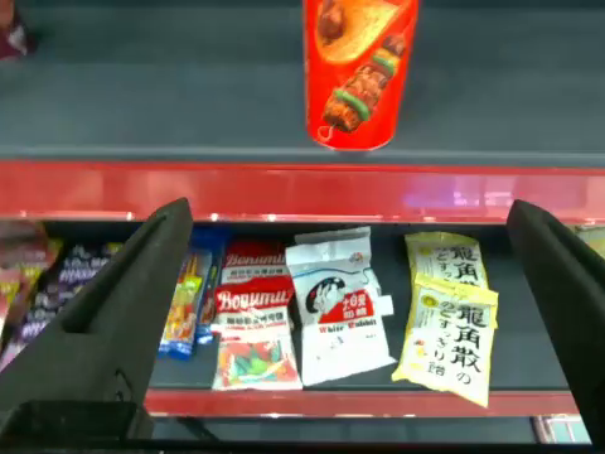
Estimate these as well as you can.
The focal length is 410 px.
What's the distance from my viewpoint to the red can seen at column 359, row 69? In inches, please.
About 9.5 inches

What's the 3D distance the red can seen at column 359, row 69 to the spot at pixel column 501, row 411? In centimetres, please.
About 56.6 centimetres

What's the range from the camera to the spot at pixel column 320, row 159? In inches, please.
About 11.2 inches

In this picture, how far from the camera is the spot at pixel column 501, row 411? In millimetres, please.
About 595 millimetres

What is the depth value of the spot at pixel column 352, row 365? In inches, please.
About 23.6 inches

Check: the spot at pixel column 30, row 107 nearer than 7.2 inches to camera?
No

